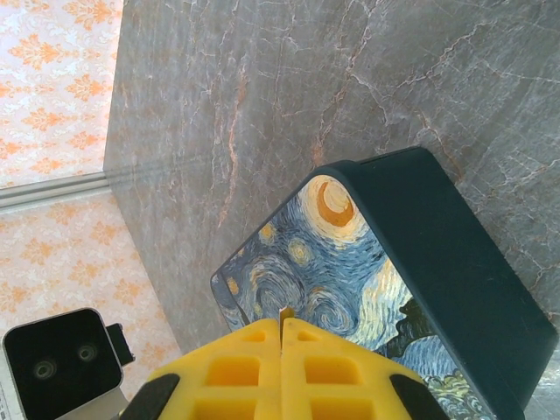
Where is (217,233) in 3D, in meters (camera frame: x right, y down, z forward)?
(-0.077, 0.030, 0.401)

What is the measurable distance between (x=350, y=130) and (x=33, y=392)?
209 mm

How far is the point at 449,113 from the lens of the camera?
0.567ft

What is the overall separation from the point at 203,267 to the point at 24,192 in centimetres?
48.5

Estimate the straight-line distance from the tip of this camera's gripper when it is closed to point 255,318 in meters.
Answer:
0.14

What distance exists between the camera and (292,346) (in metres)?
0.07

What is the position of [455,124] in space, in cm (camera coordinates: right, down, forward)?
(8.7, -4.2, 17.2)

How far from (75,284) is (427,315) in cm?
73.4

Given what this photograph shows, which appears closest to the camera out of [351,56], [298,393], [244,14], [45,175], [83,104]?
[298,393]

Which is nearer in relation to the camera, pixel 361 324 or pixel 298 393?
pixel 298 393

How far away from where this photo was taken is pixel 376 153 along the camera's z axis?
0.693 ft

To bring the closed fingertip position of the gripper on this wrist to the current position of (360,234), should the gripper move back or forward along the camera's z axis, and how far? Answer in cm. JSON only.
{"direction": "forward", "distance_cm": 4.5}

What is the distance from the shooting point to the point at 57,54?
46.9 centimetres

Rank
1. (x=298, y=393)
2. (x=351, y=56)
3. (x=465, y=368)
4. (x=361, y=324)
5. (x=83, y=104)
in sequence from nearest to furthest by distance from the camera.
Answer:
(x=298, y=393) → (x=465, y=368) → (x=361, y=324) → (x=351, y=56) → (x=83, y=104)

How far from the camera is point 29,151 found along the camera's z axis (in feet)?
2.01

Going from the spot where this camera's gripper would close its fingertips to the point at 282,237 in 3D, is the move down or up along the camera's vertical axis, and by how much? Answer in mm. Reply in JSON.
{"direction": "up", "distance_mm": 19}

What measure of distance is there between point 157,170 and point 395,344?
0.44 meters

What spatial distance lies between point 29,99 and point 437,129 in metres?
0.59

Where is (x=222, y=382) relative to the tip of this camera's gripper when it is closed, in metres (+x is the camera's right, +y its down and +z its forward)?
(-0.013, 0.002, -0.021)

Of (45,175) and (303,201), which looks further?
(45,175)

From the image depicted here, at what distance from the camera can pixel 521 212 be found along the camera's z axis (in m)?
0.16

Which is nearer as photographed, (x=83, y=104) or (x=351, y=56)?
(x=351, y=56)

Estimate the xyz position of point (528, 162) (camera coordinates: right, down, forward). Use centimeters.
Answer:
(11.0, -2.0, 15.3)

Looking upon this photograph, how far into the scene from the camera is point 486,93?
0.519 ft

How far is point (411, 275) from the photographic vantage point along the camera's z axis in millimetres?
129

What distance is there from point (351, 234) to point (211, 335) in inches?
16.62

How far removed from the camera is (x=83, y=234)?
2.376 feet
